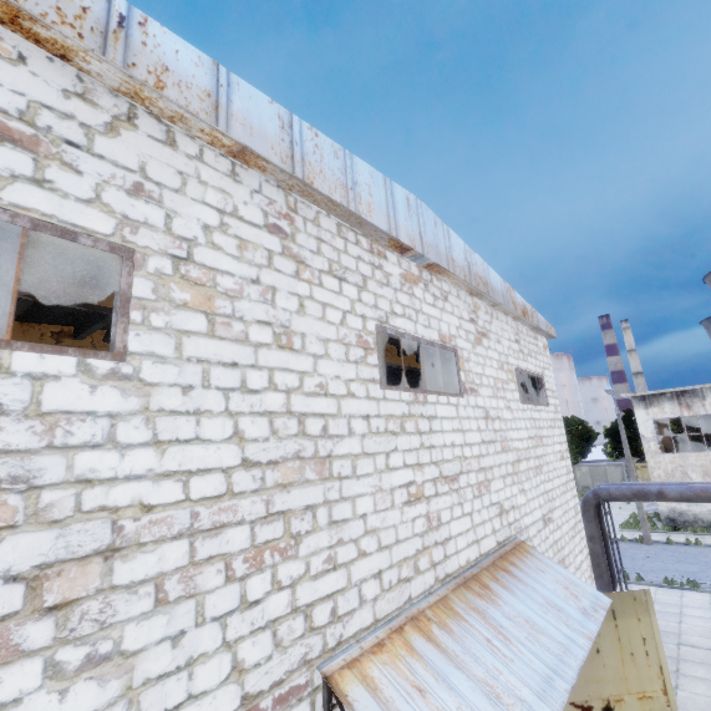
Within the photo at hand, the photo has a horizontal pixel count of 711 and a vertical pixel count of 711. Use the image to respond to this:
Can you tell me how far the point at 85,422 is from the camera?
10.2 ft

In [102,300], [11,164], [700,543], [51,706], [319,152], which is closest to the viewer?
[51,706]

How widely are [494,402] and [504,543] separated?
3016 mm

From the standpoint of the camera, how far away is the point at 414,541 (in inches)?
233

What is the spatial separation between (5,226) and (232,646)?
12.8 feet

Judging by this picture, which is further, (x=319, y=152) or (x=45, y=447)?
(x=319, y=152)

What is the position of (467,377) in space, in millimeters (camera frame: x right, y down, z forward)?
(2440, 476, 8543)

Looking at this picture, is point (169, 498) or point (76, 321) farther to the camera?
point (76, 321)

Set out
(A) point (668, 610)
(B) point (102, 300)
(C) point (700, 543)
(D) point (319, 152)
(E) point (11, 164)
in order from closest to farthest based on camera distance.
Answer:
(E) point (11, 164) < (D) point (319, 152) < (B) point (102, 300) < (A) point (668, 610) < (C) point (700, 543)

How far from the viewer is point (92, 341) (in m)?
11.6

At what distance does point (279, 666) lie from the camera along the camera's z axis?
393 cm

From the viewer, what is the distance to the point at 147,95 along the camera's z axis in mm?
3857

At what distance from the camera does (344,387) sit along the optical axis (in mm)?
5436

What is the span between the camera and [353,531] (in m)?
5.02

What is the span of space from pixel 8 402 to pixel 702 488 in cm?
1840

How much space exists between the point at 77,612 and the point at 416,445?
465 cm

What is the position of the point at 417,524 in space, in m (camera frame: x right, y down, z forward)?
(0.96, 2.56, 6.08)

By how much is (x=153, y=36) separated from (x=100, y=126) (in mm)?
1129

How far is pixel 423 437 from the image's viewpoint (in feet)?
22.0

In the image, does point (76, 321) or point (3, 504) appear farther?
point (76, 321)

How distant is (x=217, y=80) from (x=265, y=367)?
3235 millimetres

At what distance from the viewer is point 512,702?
4.59 m

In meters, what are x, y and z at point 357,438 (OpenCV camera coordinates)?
(0.05, 1.12, 5.44)
